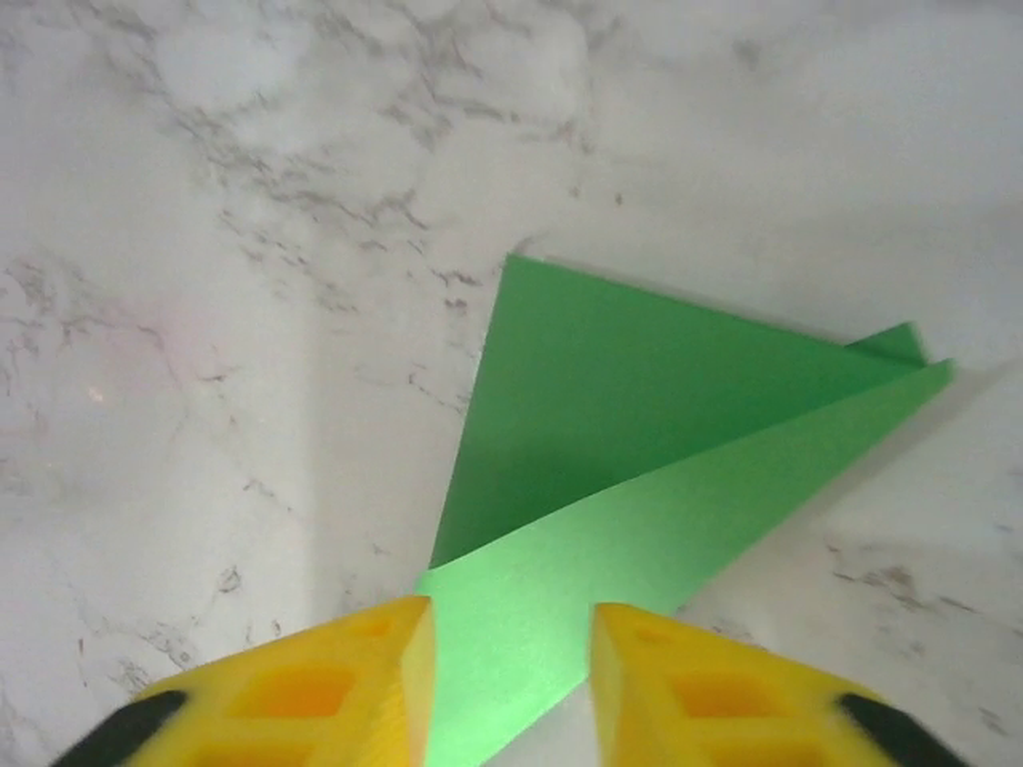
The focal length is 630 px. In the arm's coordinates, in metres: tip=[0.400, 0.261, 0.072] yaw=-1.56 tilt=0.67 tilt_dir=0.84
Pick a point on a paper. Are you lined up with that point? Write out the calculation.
Paper: at (648, 430)
Where the gripper would land if it went straight down: (601, 576)
Error right in the picture ~ 0.004 m
Error up in the picture ~ 0.027 m
Picture right, in the arm's axes = (cos(yaw), sin(yaw)) = (cos(-1.56), sin(-1.56)) = (0.011, -1.000)
Picture up, in the arm's axes = (-sin(yaw), cos(yaw)) = (1.000, 0.011)
Move = error right * picture right + error up * picture up = 0.004 * (0.011, -1.000) + 0.027 * (1.000, 0.011) = (0.027, -0.004) m
New position = tip + move = (0.400, 0.261) + (0.027, -0.004) = (0.427, 0.257) m
Distance to move = sqrt(0.027**2 + (-0.004)**2) = 0.027 m
Lined up (within 0.02 m)? 0.027 >= 0.02, so no
